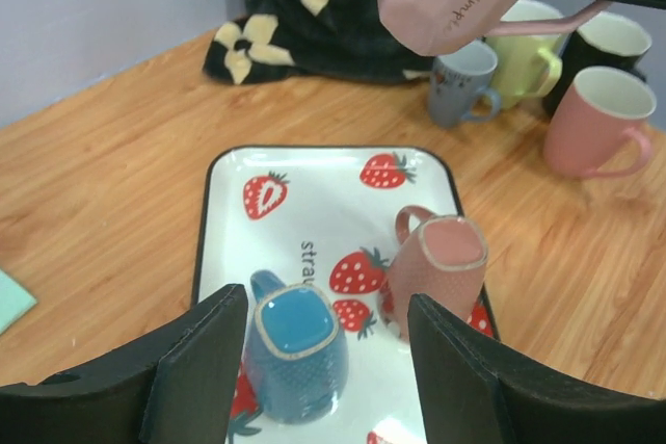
[request] Could you check if the blue mug at <294, 345> is to the left or right of the pale pink mug at <610, 102> in this image?
[reply] left
[request] In terms of the image's left and right, which way does the strawberry tray at <300, 205> go to reach the pale pink mug at <610, 102>?
[reply] right
[request] Relative to where the blue mug at <294, 345> is, is the strawberry tray at <300, 205> farther from the lens or closer to it?
[reply] farther
[request] Image-space vertical direction needed to move the blue mug at <294, 345> onto the pale pink mug at <610, 102>: up or down?
[reply] up
[request] Against the strawberry tray at <300, 205>, is the blue mug at <294, 345> down or up in the picture?
[reply] down
[request] Compared with the blue mug at <294, 345>, is the pale pink mug at <610, 102> farther from the camera or closer to it?
[reply] farther
